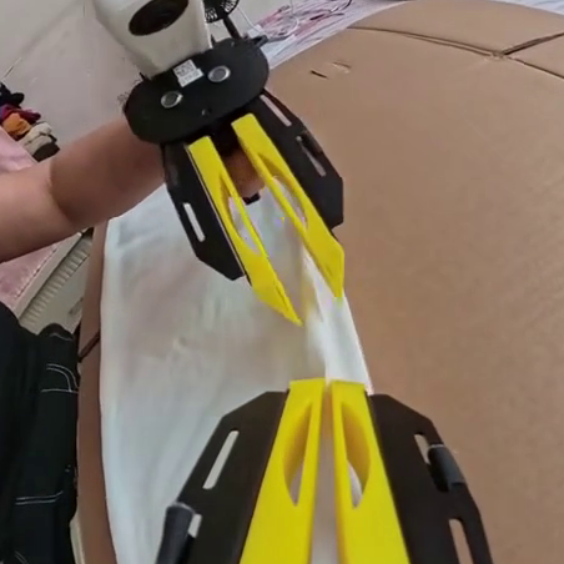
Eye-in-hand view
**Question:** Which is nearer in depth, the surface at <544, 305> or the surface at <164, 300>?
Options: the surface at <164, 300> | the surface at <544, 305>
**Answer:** the surface at <544, 305>

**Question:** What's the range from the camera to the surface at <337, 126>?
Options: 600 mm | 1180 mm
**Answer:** 600 mm

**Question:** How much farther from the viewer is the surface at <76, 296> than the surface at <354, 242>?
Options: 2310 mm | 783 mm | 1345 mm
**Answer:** 1345 mm

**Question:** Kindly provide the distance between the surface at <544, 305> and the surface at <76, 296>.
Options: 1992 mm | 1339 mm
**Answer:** 1992 mm

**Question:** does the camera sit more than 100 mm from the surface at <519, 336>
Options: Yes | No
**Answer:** Yes

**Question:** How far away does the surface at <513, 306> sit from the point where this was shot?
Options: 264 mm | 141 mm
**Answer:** 264 mm

